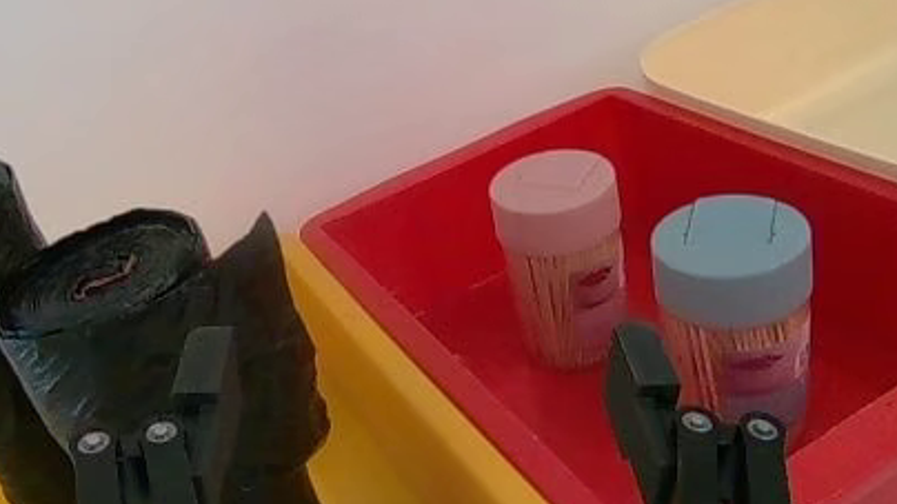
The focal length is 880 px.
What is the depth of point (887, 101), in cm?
49.9
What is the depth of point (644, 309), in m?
0.387
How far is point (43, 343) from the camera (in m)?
0.175
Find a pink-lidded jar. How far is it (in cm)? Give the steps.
Location: (556, 200)
Endpoints: (548, 151), (578, 366)
Apparent size = √((578 − 548)² + (366 − 151)²) = 217 px
True size ≈ 9.0 cm
Depth = focal length × true size / apparent size = 880 × 9.0 / 217 = 36.5 cm
